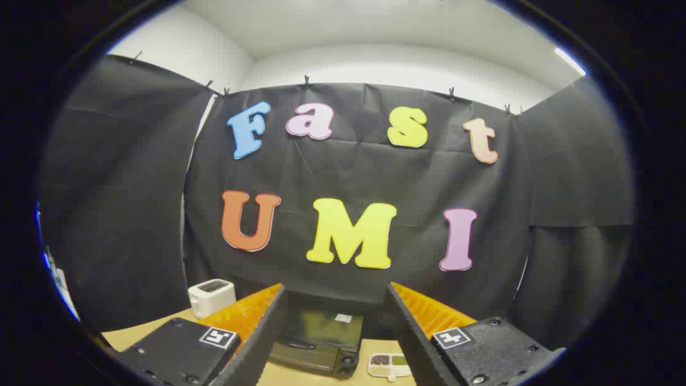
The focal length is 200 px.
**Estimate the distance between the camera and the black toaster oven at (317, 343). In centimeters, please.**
38.0 cm.

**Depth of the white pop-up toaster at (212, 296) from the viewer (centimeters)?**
53.7 cm.

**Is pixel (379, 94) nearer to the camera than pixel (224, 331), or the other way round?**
Pixel (224, 331).

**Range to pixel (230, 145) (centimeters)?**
95.2 cm.

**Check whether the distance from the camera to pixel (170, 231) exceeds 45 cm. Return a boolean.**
True

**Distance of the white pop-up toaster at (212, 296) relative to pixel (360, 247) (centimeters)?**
64.6 cm.

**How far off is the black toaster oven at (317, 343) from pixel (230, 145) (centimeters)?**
109.5 cm.

